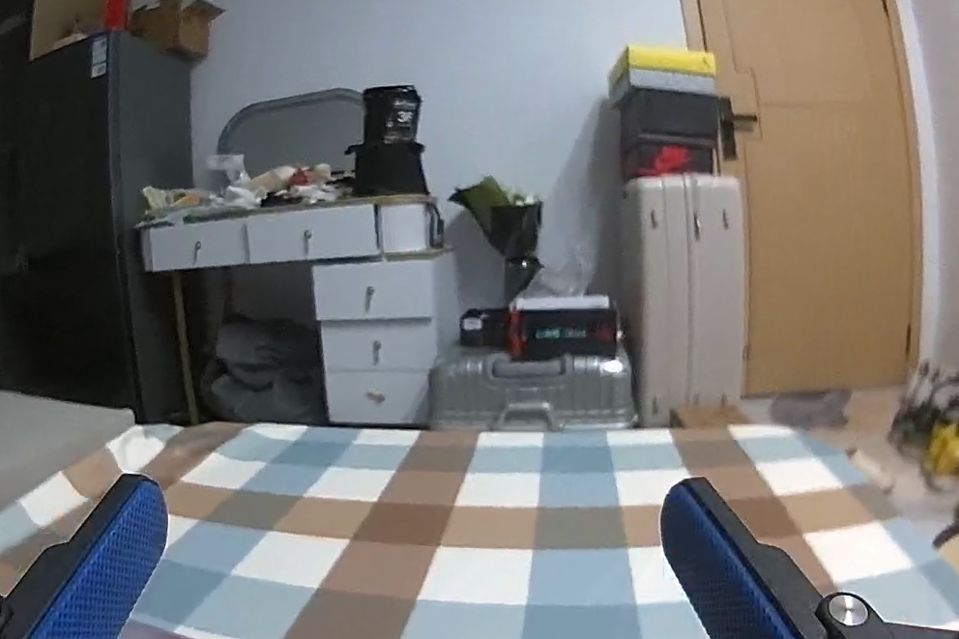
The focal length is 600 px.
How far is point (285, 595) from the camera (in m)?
0.327
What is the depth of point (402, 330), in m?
1.608
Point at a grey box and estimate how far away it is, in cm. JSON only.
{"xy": [478, 388], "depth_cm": 132.6}
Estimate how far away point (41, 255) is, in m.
1.867
